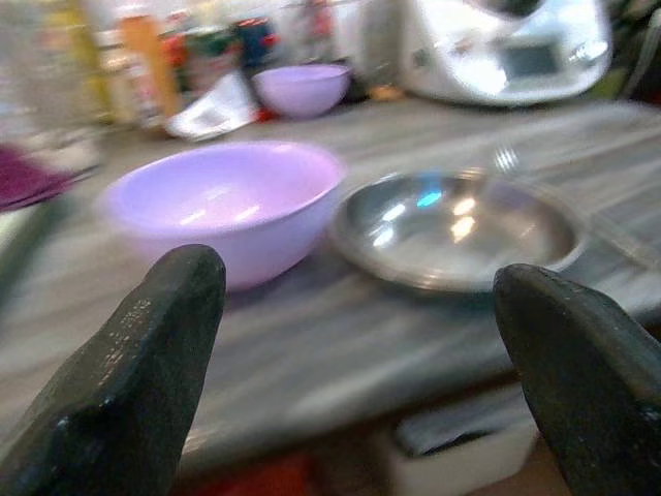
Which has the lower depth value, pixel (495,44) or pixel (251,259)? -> Pixel (251,259).
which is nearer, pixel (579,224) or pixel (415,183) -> Pixel (579,224).
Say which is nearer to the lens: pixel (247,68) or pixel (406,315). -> Pixel (406,315).
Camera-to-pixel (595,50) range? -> 62.6 cm.
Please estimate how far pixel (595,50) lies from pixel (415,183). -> 49.9 cm.
